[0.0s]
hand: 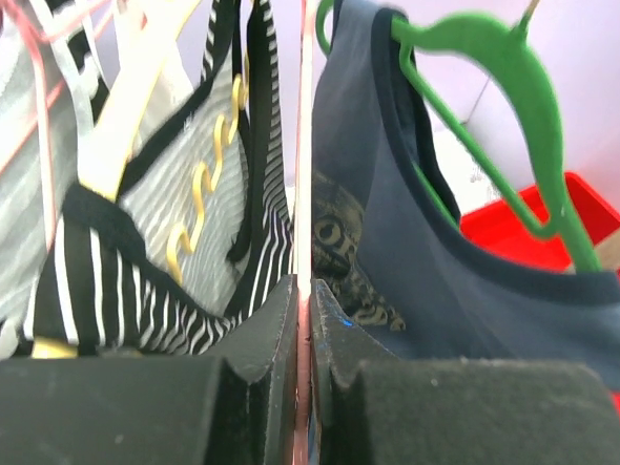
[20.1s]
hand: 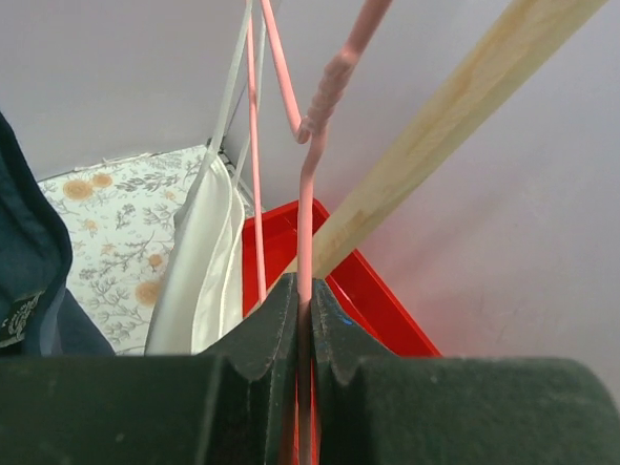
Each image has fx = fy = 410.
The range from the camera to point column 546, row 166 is 48.4 cm.
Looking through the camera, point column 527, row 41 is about 15.5 cm away.
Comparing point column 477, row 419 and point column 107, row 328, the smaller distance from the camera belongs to point column 477, row 419.
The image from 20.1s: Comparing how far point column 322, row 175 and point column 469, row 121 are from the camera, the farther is point column 322, row 175.
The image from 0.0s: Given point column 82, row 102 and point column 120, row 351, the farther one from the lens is point column 82, row 102.
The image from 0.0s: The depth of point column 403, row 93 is 29.2 cm.
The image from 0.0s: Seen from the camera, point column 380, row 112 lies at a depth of 30.0 cm.
